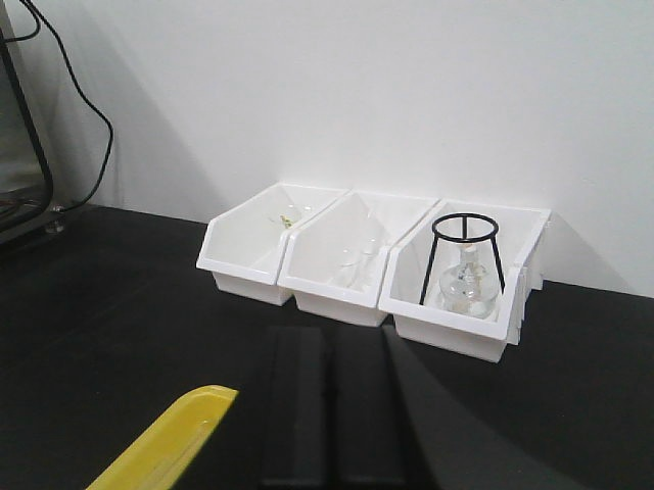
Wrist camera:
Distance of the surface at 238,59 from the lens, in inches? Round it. 35 in
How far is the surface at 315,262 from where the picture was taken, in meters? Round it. 0.76 m
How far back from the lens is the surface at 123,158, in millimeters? 1165 mm
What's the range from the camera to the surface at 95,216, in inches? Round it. 48 in
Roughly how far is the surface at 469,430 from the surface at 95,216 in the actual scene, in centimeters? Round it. 129 cm
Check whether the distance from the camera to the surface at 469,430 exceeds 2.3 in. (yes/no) yes
